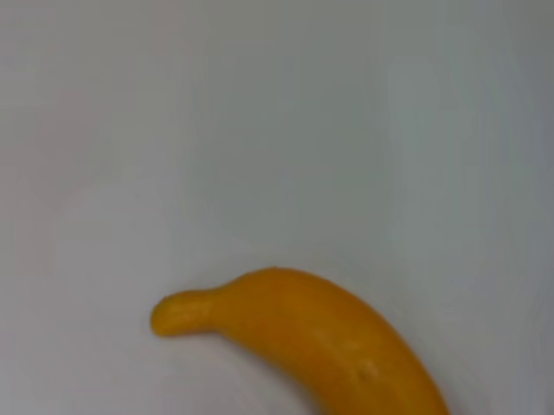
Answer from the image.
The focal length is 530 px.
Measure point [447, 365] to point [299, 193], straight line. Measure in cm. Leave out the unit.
9.6
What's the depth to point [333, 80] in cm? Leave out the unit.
27.4
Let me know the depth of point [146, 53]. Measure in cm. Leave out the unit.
28.4
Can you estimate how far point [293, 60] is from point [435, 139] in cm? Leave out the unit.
8.5
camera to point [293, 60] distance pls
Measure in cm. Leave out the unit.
28.1
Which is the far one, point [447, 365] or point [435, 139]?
point [435, 139]
